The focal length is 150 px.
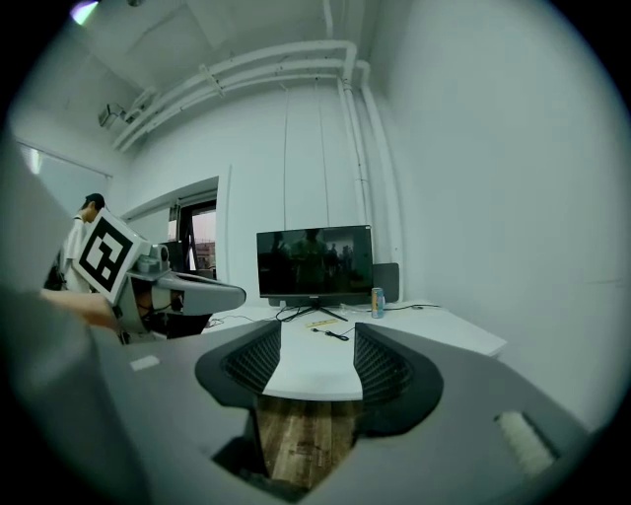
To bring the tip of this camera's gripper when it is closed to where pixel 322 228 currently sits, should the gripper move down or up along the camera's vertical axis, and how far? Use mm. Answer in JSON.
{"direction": "up", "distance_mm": 163}

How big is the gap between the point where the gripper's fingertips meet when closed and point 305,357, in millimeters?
429

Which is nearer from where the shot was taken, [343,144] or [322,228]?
[322,228]

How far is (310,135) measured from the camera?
0.997 metres

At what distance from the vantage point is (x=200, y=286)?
12.8 cm

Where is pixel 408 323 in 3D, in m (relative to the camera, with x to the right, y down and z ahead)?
(0.406, 0.327, 0.569)

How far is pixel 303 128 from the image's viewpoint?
100.2 cm

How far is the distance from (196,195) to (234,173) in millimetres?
607

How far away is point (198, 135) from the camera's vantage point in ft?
3.545

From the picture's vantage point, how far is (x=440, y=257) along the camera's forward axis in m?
0.704

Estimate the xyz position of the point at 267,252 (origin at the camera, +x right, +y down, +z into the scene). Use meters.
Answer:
(-0.269, 0.010, 0.774)

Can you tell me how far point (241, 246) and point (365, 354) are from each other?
1097 mm

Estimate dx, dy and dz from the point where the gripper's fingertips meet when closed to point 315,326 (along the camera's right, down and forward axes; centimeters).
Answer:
(-0.6, 29.5, 52.4)

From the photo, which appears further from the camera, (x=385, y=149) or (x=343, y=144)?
(x=343, y=144)

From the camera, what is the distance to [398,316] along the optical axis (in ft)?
2.134

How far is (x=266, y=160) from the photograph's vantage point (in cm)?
101.5

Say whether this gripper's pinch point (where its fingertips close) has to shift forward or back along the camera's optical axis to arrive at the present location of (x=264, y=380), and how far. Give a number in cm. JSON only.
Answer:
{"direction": "back", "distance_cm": 2.3}

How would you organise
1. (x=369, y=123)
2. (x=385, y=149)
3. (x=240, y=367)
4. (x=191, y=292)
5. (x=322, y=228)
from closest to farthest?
(x=240, y=367) → (x=191, y=292) → (x=322, y=228) → (x=385, y=149) → (x=369, y=123)

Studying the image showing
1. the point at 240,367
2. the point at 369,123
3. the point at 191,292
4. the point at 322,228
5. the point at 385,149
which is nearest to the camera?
the point at 240,367

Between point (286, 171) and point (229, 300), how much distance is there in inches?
42.15

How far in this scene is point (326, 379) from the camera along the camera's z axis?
1.048 feet

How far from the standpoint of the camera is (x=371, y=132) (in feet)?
3.131

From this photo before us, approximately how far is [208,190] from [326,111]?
1303mm

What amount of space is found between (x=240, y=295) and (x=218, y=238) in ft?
3.501

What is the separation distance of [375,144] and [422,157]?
1.225ft

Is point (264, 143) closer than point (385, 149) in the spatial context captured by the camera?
No

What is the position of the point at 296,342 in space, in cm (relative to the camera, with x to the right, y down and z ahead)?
(-8.2, 35.0, 50.6)
